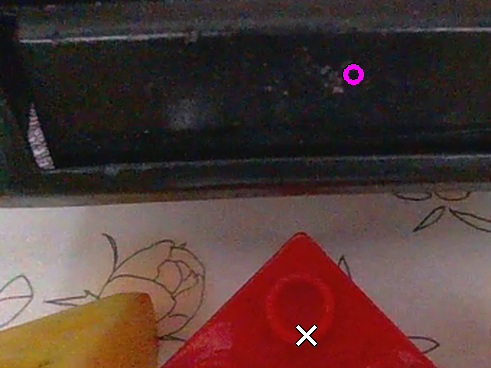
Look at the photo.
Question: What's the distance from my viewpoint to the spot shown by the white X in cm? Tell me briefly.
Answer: Looks like 7.8 cm.

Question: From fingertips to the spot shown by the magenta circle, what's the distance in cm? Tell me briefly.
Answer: 4.8 cm in a straight line.

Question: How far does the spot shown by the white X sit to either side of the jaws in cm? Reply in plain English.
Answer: 0.3 cm to the left to line up with the spot shown by the white X.

